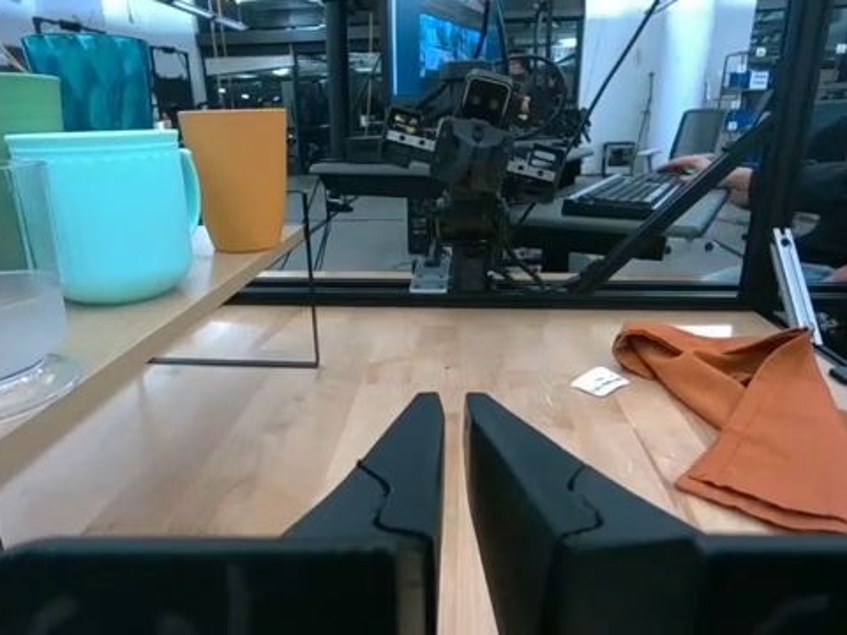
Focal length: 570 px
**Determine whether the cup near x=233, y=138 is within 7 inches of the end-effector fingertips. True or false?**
false

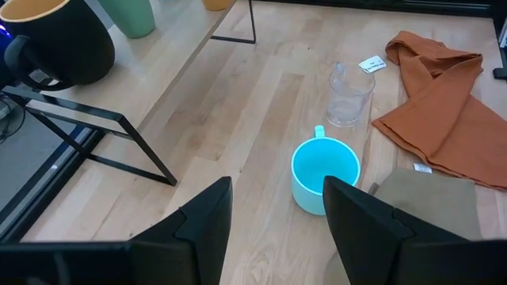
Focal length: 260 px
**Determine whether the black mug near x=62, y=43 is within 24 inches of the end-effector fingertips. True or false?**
true

